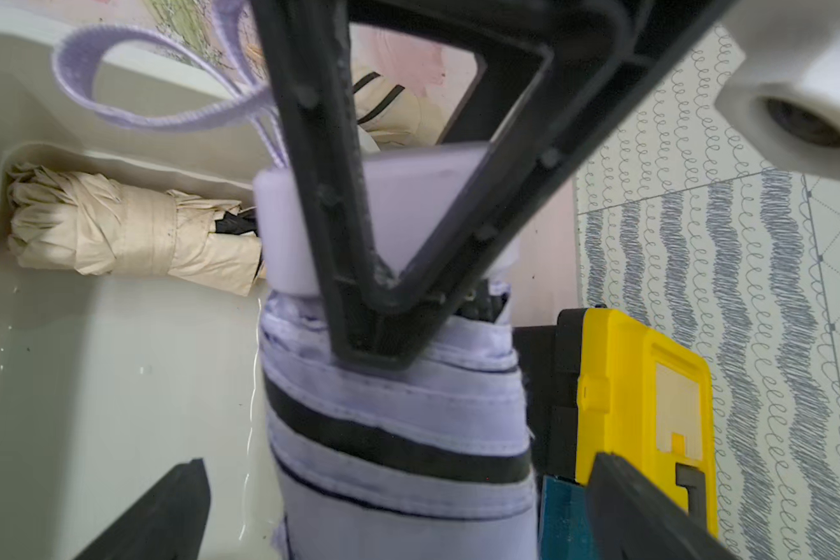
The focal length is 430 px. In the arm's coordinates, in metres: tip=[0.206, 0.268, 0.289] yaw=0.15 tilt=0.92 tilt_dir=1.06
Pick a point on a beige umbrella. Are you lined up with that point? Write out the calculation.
Beige umbrella: pixel (133, 236)
Going straight down, the gripper lands at: (396, 483)
Offset right in the image ≈ -0.032 m
Offset up in the image ≈ 0.086 m
Image right, in the arm's axes = (cos(yaw), sin(yaw)) = (cos(0.15), sin(0.15)) = (0.989, 0.149)
Image up, in the arm's axes = (-sin(yaw), cos(yaw)) = (-0.149, 0.989)
Move = offset right × image right + offset up × image up = -0.032 × (0.989, 0.149) + 0.086 × (-0.149, 0.989) = (-0.044, 0.080) m
New position = tip + move = (0.206, 0.268) + (-0.044, 0.080) = (0.162, 0.348) m
Length of the move = √((-0.044)² + 0.080²) = 0.091 m
Lined up (within 0.02 m)? 0.091 ≥ 0.02, so no
